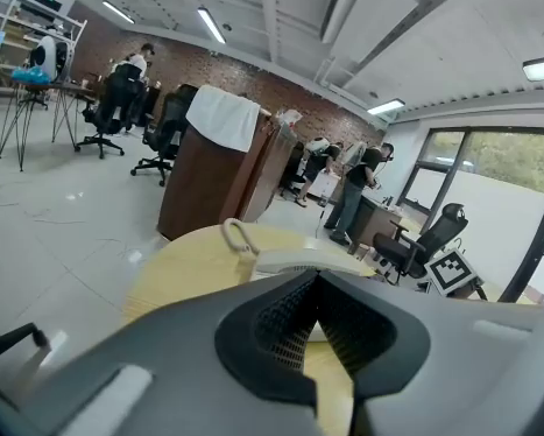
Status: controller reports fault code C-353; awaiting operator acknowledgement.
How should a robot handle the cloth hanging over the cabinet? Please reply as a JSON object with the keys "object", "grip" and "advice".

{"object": "cloth", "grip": "pinch a fold or edge", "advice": "Lift it slowly so that it does not snag or pull other items off the cabinet."}

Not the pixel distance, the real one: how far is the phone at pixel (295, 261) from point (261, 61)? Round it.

478 cm

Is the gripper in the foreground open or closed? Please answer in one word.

Closed

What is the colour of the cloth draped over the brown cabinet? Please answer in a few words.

The cloth is white.

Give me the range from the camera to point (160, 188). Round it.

185 cm

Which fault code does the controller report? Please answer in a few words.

Fault code C-353.

